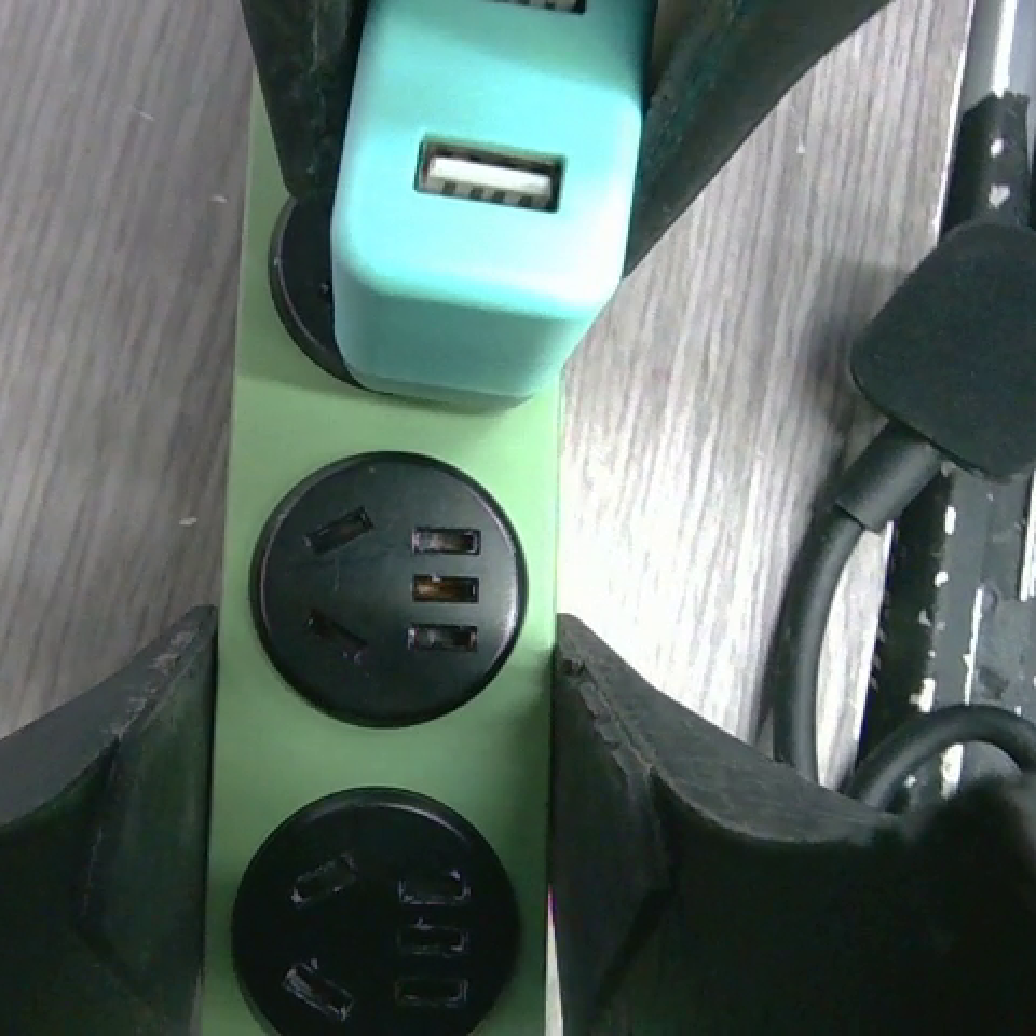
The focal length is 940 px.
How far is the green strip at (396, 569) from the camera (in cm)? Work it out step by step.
True size ≈ 4.4 cm
Edges: (226, 564), (554, 574)
Size in the image = √((554 - 226)² + (574 - 564)²) = 328 px
Distance from the camera = focal length × true size / size in the image = 940 × 4.4 / 328 = 12.6 cm
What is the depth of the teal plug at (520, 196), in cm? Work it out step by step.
True size ≈ 2.5 cm
Edges: (341, 177), (628, 209)
Size in the image = √((628 - 341)² + (209 - 177)²) = 289 px
Distance from the camera = focal length × true size / size in the image = 940 × 2.5 / 289 = 8.1 cm
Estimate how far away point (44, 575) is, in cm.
15.0
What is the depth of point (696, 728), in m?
0.094
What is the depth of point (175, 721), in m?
0.115
